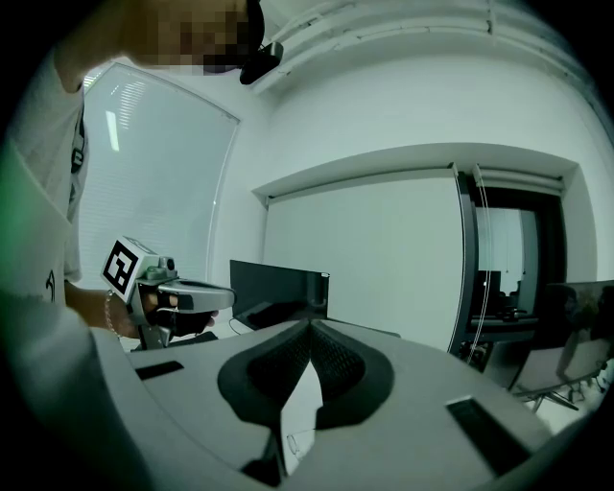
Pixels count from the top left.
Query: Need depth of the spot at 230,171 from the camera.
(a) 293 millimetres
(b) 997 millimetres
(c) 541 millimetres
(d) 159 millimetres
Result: (b)
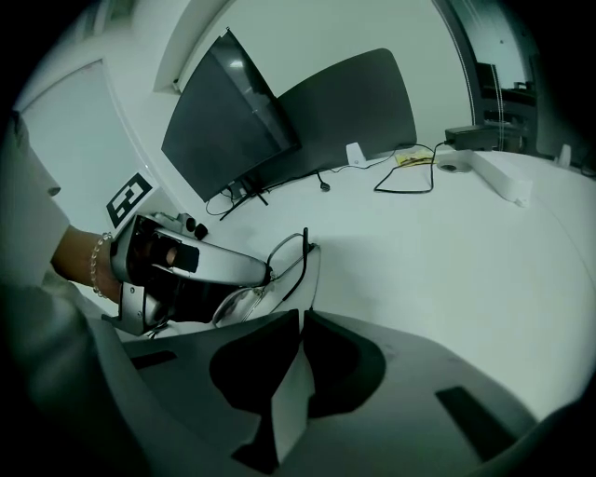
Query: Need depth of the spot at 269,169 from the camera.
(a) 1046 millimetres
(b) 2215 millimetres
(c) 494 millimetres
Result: (c)
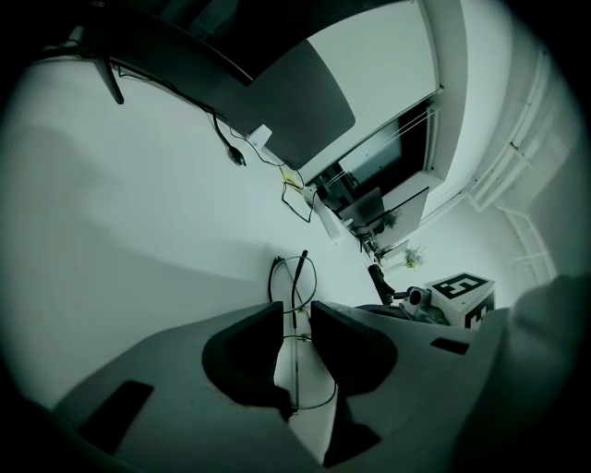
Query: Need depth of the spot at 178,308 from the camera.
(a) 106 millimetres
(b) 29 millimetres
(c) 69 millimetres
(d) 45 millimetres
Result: (c)
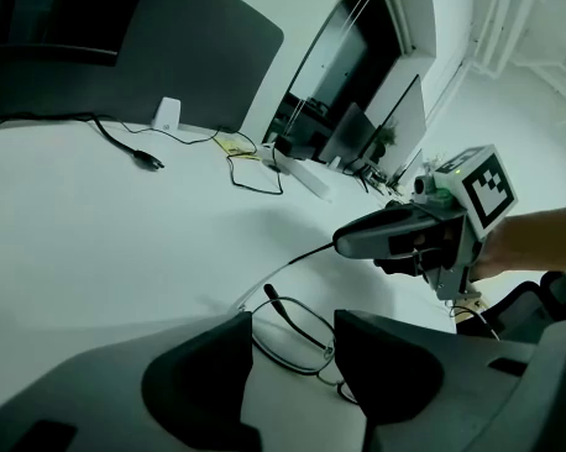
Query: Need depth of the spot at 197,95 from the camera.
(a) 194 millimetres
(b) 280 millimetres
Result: (b)
